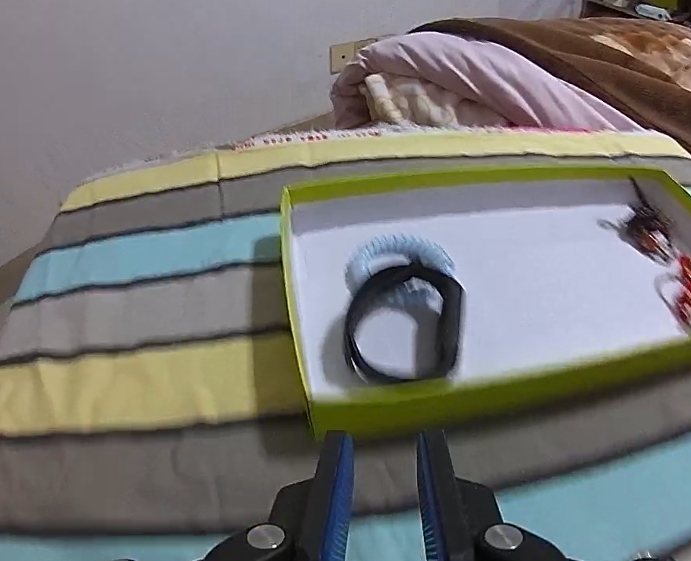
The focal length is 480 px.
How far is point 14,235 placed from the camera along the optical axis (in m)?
1.00

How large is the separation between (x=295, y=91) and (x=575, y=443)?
1324 mm

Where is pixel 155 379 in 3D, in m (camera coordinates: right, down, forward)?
(-0.094, 0.047, 0.220)

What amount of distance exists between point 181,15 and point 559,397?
46.23 inches

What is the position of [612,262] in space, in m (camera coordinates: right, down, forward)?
(0.168, -0.014, 0.271)

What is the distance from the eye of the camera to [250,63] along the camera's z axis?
1192 millimetres

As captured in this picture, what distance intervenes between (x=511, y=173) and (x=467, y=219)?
0.04 metres

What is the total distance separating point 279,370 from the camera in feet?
0.73

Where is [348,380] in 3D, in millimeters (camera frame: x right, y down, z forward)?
(1, 45, 215)

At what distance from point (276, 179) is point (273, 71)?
1.05 m

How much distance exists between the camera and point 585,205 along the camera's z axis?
31.6 cm

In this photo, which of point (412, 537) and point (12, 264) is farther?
point (12, 264)

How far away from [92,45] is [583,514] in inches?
46.99

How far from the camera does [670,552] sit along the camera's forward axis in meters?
0.14

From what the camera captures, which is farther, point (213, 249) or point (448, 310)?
point (213, 249)

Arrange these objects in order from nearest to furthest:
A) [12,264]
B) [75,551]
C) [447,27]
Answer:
[75,551] < [447,27] < [12,264]

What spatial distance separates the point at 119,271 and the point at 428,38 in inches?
21.75

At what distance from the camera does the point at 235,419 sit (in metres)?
0.20

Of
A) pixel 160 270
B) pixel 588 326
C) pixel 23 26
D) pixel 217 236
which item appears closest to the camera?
pixel 588 326

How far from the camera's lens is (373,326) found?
0.24 metres

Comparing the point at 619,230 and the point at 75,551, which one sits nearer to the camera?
the point at 75,551

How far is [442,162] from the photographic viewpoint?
36.0 cm

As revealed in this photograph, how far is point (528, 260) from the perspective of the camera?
0.900ft
